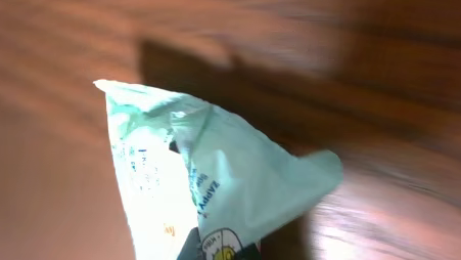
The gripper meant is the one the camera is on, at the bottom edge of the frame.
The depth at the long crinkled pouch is 8.4 centimetres.
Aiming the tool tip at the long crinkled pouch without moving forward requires 0.4 centimetres right and 2.4 centimetres up.
